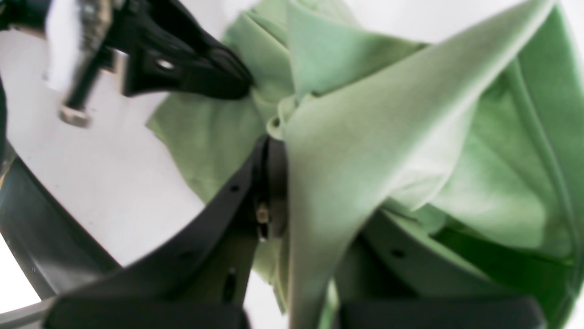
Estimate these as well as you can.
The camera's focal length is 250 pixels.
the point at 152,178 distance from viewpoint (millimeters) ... 241
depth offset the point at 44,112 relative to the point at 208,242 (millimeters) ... 206
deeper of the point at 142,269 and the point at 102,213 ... point at 102,213
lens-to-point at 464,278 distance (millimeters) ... 51
